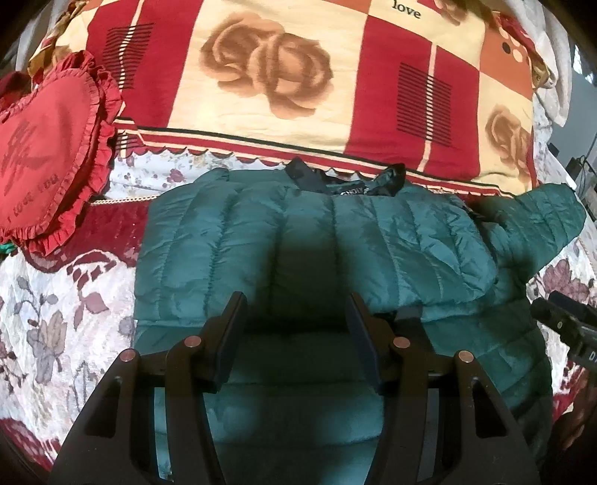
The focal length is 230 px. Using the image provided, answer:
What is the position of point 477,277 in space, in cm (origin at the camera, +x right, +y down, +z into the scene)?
(19.1, 3.5, 18.4)

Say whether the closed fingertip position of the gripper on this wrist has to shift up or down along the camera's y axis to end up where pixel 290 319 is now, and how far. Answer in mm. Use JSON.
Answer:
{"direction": "down", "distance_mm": 20}

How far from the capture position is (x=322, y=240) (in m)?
0.191

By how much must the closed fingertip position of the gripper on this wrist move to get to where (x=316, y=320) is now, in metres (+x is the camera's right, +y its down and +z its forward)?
(0.016, 0.021, 0.033)

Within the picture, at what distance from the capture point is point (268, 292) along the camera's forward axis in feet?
0.546

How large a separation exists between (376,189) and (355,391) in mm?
253

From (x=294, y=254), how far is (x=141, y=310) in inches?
5.79

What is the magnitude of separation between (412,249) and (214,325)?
0.621 feet

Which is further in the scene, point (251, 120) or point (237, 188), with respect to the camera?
point (251, 120)

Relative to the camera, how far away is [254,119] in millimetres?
291

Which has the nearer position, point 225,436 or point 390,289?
point 225,436

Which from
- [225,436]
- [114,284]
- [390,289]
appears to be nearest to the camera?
[225,436]

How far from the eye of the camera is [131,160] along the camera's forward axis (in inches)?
11.40

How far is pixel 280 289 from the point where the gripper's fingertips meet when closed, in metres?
0.039

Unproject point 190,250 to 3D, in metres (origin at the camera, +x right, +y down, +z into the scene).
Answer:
(-0.089, 0.005, 0.180)

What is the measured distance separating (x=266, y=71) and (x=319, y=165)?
16.7 centimetres

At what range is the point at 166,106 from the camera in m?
0.265

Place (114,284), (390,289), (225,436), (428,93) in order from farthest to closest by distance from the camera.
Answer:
(428,93), (114,284), (390,289), (225,436)

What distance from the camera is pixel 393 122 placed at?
301mm

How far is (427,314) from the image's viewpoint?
0.180 metres

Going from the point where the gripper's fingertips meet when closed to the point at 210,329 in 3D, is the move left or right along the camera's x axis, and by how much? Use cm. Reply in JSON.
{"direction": "left", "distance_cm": 3.4}

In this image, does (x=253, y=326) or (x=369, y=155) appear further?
(x=369, y=155)

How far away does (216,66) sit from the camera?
0.253m

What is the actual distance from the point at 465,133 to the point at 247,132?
0.394 m

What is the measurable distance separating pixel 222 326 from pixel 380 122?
346 millimetres

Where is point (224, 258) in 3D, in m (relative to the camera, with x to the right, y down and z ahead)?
(-0.056, 0.011, 0.177)

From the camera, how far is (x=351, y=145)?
312 millimetres
